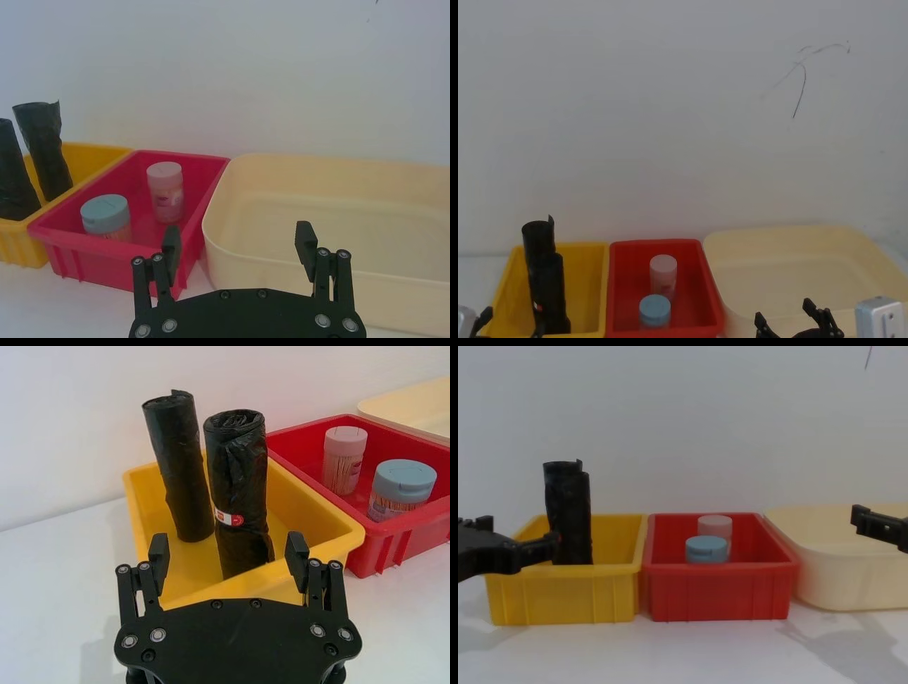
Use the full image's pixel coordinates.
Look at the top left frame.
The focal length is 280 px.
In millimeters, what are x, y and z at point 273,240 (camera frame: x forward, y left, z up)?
(384, -66, -100)

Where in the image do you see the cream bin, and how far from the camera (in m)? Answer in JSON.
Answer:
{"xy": [393, 281], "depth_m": 0.221}

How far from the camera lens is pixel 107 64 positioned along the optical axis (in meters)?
0.528

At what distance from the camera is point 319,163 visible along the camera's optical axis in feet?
1.514

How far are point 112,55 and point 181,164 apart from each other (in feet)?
0.819

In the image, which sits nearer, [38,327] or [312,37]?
[38,327]

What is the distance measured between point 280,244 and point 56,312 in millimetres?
271

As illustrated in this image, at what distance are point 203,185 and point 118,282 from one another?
220mm

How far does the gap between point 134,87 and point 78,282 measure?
0.362 m

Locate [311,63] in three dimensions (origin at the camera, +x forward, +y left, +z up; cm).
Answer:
(45.8, -14.2, 17.4)

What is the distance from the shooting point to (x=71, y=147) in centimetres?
52.7

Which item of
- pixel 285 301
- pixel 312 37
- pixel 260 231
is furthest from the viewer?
pixel 312 37

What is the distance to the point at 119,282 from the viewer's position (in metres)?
0.302

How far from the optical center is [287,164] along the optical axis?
472 millimetres

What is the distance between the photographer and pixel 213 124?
53.7cm

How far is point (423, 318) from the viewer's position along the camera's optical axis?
23.8 cm

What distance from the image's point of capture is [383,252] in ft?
1.180

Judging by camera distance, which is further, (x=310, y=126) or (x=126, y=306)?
(x=310, y=126)
